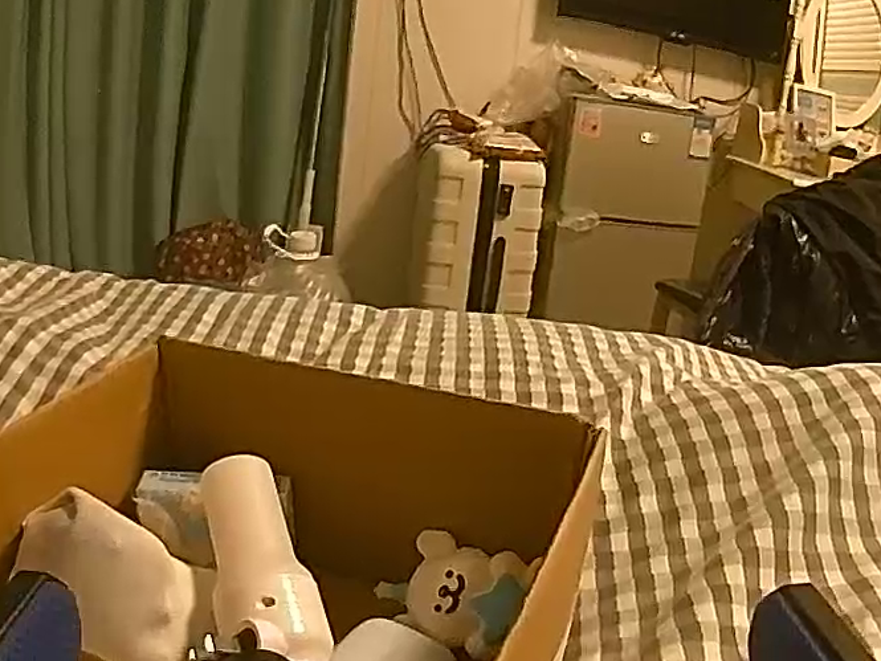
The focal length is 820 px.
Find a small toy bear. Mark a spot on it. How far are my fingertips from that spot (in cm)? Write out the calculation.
Where the fingertips would meet: pixel (425, 573), depth ≈ 12.9 cm
Small toy bear: pixel (459, 596), depth ≈ 32.9 cm
Forward = object depth - fingertip depth = 32.9 - 12.9 = 20.0 cm
Right of the fingertips ≈ 1.6 cm
Down from the fingertips ≈ 6.7 cm
Total distance = sqrt(forward^2 + right^2 + down^2) = sqrt(20.0^2 + 1.6^2 + 6.7^2) = 21.2 cm
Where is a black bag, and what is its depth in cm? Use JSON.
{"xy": [841, 268], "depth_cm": 128.3}
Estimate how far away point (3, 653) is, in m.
0.086
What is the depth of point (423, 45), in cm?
219.2
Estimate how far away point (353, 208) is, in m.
2.347
